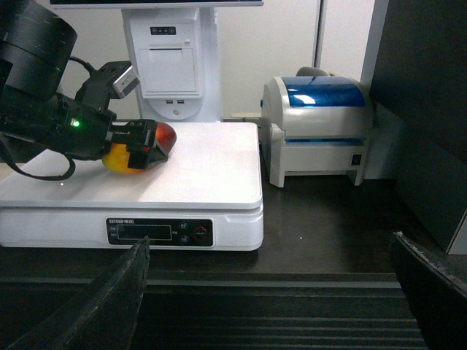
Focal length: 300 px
Query: Please say if the mango at (x=119, y=159) is on the left or right of the tool. Answer in a sentence.
Result: Relative to the end effector, the mango at (x=119, y=159) falls on the left.
Query: How far does the TCP still need to travel forward to reach the level of the label printer at (x=317, y=128)? Roughly is fine. Answer in a sentence.
Result: Measured along the approach axis, the fingertips are short of the label printer at (x=317, y=128) by 39 cm.
Query: Before grasping the label printer at (x=317, y=128), should you move the gripper right? (yes/no)
Result: Yes
